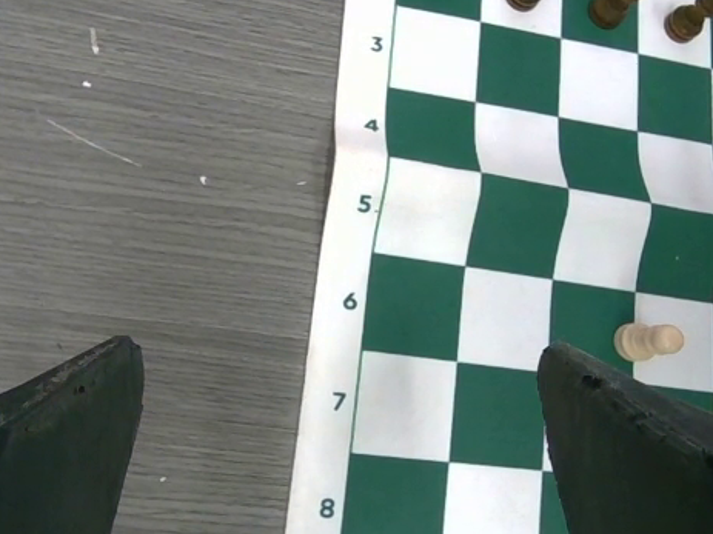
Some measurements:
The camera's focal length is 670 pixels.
Please tell me the depth of the spot at <11, 467> as seen from the camera. (Unit: mm) Roughly is fine. Just the number. 91
How far off is the spot at <536, 206> from whoever took this picture (mm)? Roughly is fine. Just the number. 266
From this vantage point, how far off is the spot at <125, 86> (mm)? Roughly is fine. Just the number. 247
The spot at <682, 62>: more than 200 mm from the lens or not? True or false? true
Report the depth value at the spot at <391, 150>. (Unit: mm) Roughly is fine. Just the number. 261
